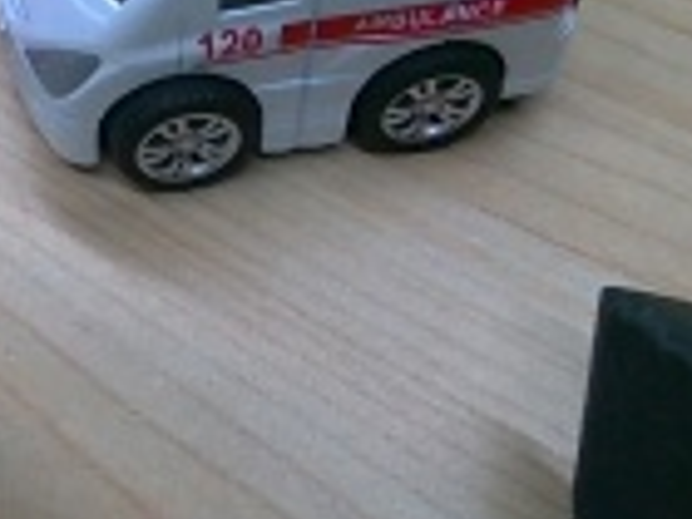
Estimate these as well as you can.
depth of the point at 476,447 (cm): 11.3
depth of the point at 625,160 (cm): 13.6
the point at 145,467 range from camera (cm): 10.5
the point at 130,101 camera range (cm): 11.1
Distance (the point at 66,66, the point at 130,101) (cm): 0.8
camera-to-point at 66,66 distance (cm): 10.9
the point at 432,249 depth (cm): 12.5
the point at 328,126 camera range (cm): 12.4
